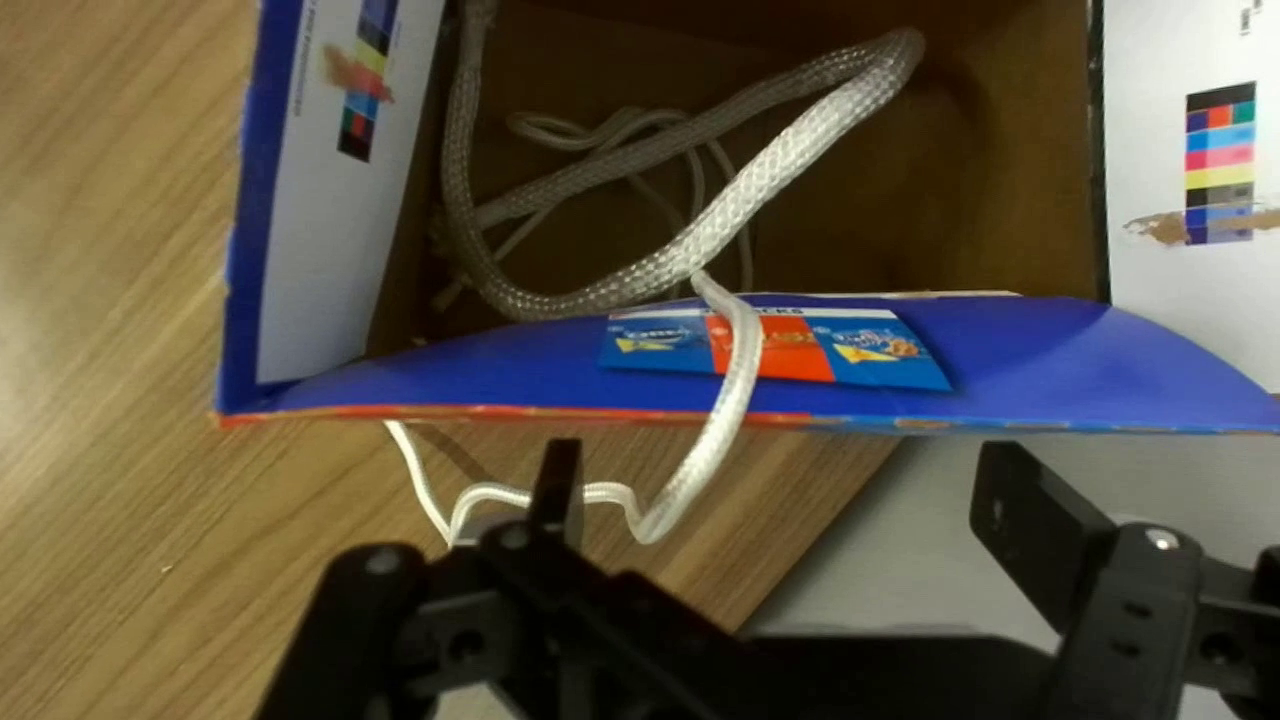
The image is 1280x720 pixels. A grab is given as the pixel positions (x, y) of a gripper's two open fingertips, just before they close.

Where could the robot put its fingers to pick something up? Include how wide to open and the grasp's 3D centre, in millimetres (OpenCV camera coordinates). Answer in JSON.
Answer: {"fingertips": [[398, 494], [452, 471]], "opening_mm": 28, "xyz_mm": [-108, 59, 363]}

